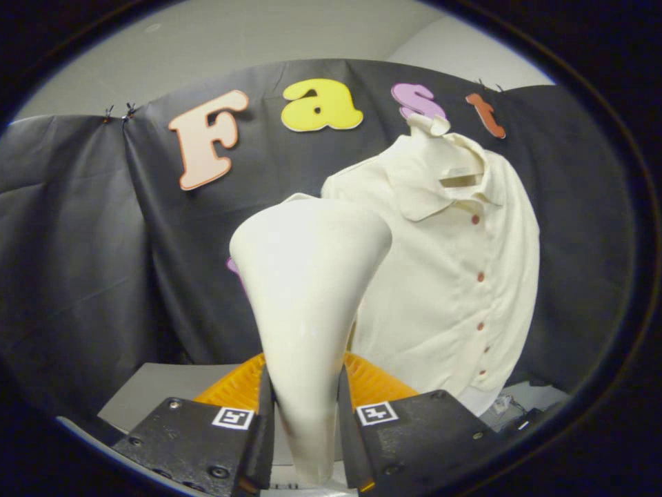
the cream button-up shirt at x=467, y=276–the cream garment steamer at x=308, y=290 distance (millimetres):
272
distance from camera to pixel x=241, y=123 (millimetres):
514
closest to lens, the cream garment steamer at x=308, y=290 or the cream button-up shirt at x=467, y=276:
cream garment steamer
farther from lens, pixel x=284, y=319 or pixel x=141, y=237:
pixel x=141, y=237
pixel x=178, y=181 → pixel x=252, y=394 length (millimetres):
650
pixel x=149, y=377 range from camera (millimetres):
324
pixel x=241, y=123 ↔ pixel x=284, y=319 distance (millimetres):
653
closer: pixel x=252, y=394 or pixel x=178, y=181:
pixel x=252, y=394
